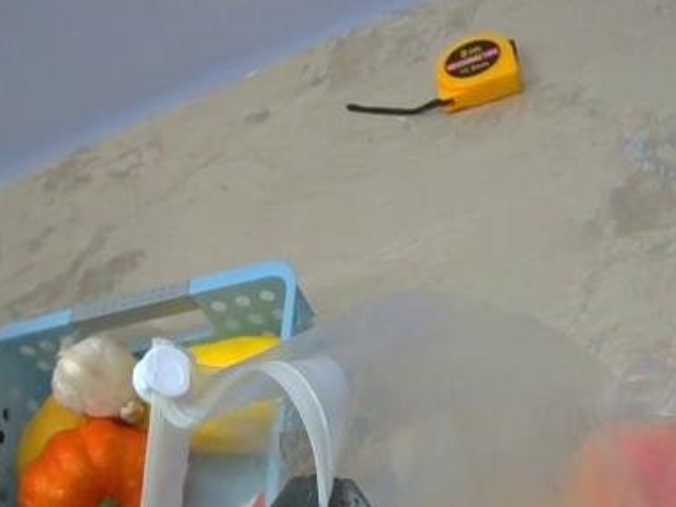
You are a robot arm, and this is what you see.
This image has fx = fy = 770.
In camera coordinates, the surface at <9, 463> has a depth of 442 mm.
In camera coordinates, the surface at <175, 249> has a depth of 578 mm.
In camera coordinates, the surface at <555, 73> has a depth of 536 mm.
In camera coordinates, the surface at <173, 141> has a depth of 676 mm.
In camera coordinates, the surface at <244, 52> has a depth of 704 mm.
